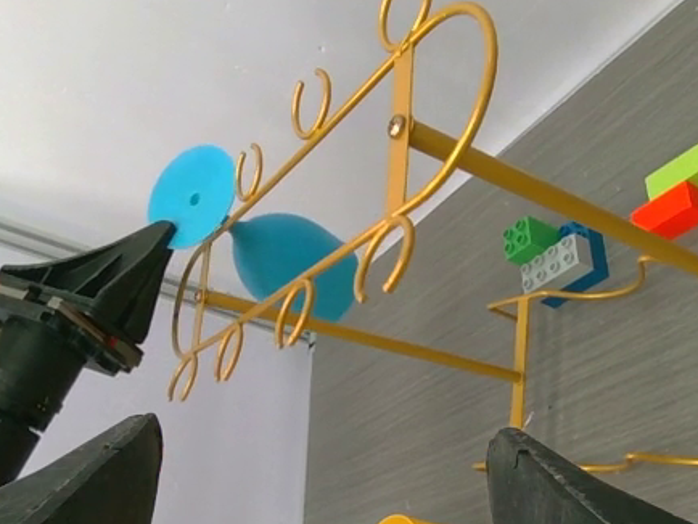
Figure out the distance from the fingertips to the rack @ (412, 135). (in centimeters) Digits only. 16.0
